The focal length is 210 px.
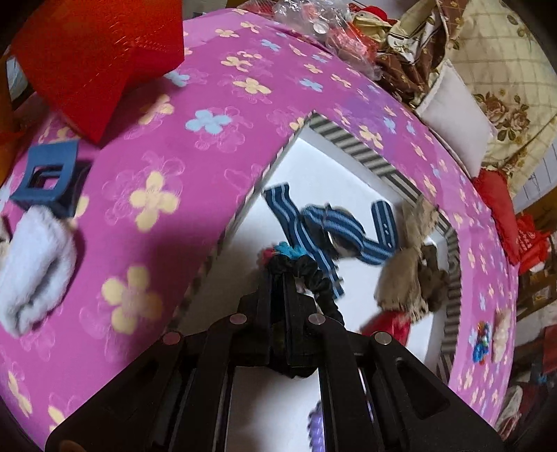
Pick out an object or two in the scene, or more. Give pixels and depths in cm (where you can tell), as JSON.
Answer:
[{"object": "black scrunchie", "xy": [313, 278], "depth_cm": 12.0}, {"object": "coloured bead bracelet", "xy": [482, 342]}, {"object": "cream scrunchie", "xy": [501, 334]}, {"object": "red bag", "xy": [100, 59]}, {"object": "blue striped strap", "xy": [334, 229], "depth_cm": 14.5}]

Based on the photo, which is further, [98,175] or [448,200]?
[448,200]

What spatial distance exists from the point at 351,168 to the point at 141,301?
209mm

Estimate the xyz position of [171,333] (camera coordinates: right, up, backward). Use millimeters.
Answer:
(-39, -40, -66)

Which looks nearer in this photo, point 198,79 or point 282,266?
point 282,266

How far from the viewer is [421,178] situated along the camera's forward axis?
0.907ft

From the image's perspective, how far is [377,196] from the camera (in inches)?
7.99

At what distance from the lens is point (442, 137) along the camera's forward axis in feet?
1.852

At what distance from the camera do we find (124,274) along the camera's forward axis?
103 mm

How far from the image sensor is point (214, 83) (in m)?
0.200

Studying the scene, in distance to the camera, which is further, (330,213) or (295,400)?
(330,213)

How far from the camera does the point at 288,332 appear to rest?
0.242ft

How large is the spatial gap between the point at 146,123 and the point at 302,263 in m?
0.172

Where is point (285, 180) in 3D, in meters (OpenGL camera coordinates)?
(0.008, 0.038, -0.170)

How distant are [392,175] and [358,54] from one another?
0.563m

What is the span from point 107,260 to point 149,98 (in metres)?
0.162

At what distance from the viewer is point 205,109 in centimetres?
17.7

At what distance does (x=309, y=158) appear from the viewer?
19.0 centimetres
